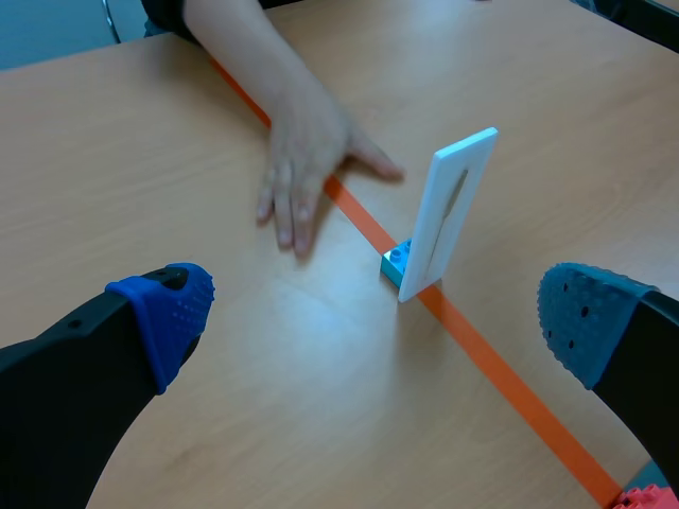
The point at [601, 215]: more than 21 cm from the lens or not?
Yes

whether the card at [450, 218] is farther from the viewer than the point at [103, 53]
No

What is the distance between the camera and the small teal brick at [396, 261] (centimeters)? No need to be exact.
~33 cm

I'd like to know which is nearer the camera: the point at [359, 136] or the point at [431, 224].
The point at [431, 224]

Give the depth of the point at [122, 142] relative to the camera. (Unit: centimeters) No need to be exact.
~42 cm

